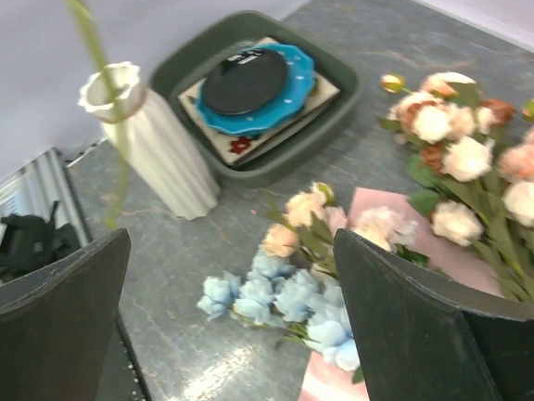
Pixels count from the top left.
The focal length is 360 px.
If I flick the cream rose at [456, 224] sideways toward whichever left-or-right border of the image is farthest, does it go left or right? Left.
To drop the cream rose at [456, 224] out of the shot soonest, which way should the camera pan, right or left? Left.
